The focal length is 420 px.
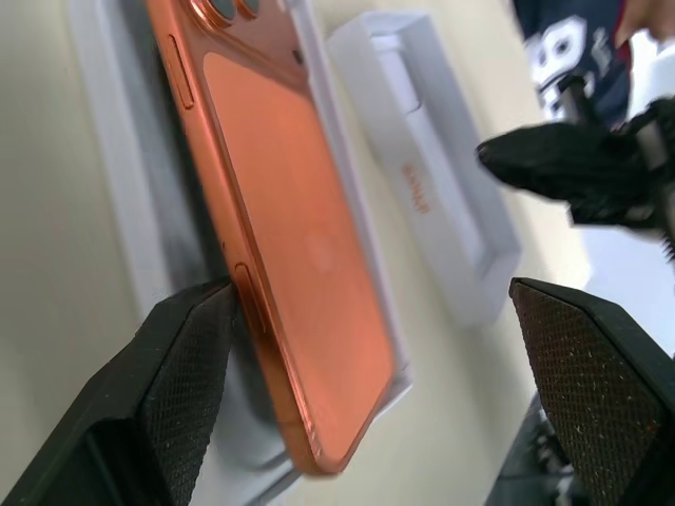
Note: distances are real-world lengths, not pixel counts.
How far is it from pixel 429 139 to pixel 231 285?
0.804 feet

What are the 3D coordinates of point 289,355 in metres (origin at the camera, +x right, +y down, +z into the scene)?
(-0.012, 0.024, 0.100)

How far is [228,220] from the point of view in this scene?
0.319 ft

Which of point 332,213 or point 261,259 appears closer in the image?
point 261,259

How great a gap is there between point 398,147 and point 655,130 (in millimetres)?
121

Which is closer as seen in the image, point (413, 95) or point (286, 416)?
point (286, 416)

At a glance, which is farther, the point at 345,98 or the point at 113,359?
the point at 345,98

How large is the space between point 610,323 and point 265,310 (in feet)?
0.228

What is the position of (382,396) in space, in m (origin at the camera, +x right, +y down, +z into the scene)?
(0.016, 0.052, 0.150)

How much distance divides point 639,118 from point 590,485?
0.575ft

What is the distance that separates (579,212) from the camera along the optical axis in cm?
19.5

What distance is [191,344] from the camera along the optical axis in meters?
0.071

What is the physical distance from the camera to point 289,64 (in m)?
0.157

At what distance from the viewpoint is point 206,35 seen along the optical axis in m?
0.106

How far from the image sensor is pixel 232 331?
9.6cm

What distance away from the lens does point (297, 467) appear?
10.0 cm

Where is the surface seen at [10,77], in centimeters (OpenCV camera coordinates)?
(-8.6, -4.6, 10.7)

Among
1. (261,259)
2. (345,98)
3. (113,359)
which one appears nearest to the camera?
(113,359)

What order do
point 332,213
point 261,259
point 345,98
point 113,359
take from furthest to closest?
point 345,98 → point 332,213 → point 261,259 → point 113,359

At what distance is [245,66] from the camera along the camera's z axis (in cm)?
12.1

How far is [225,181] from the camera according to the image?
97 mm

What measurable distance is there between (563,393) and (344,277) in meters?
0.082

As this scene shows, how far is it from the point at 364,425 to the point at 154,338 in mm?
79
